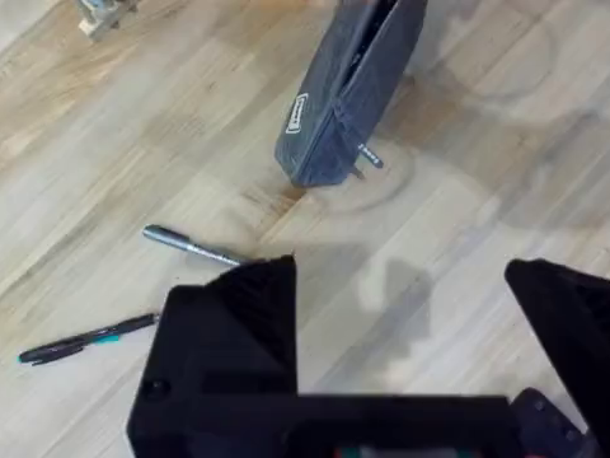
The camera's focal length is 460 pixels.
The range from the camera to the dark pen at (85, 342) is 43.1 cm.
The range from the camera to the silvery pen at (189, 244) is 44.7 cm.
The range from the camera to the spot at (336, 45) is 39.7 cm.
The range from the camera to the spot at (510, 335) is 46.1 cm.
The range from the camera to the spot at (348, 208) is 46.6 cm.
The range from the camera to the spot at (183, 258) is 45.1 cm.
